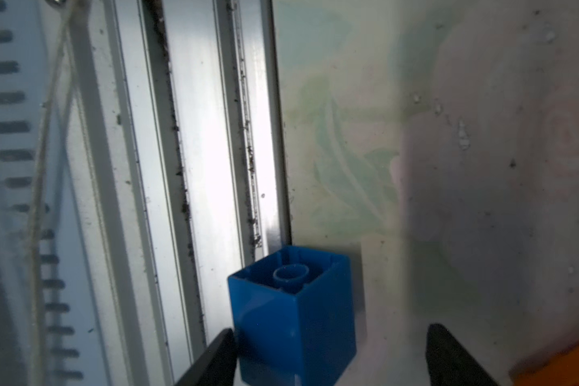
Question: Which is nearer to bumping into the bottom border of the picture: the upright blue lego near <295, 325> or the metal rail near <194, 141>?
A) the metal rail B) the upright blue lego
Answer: B)

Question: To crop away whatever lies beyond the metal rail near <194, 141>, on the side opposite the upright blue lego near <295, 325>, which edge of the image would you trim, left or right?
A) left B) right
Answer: A)

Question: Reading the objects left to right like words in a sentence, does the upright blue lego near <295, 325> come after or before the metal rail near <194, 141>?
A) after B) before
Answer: A)

